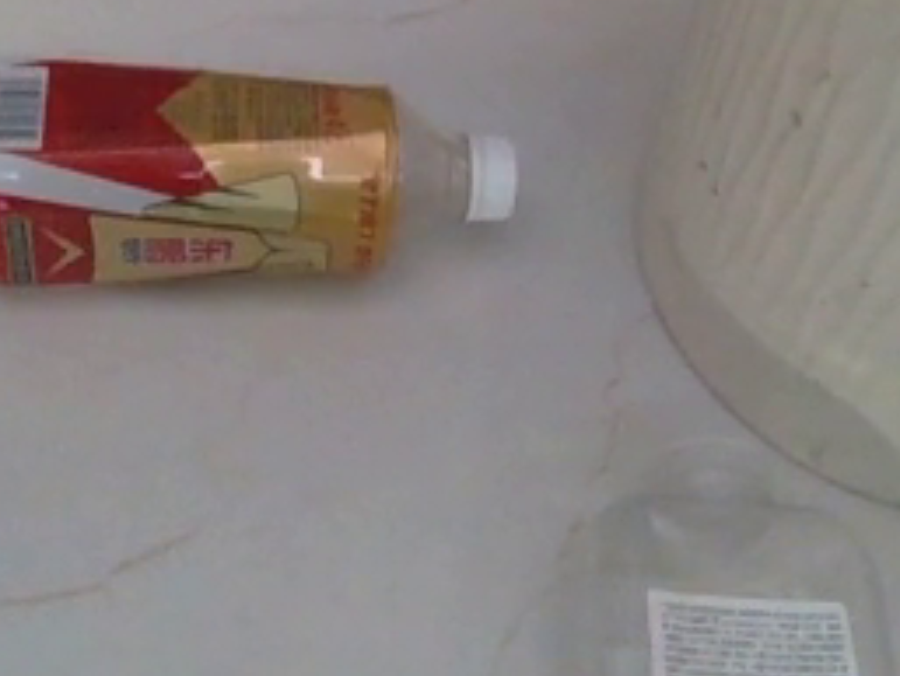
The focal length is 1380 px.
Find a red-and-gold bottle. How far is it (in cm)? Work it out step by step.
Position in the image: (187, 176)
Endpoints: (243, 75), (243, 274)
Size in pixels = 274 - 75 = 199 px
Actual size ~ 6.7 cm
Distance = focal length * actual size / size in pixels = 1380 * 6.7 / 199 = 46.5 cm
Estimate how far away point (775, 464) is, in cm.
47.8
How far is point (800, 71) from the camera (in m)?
0.38
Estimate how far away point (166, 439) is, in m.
0.44
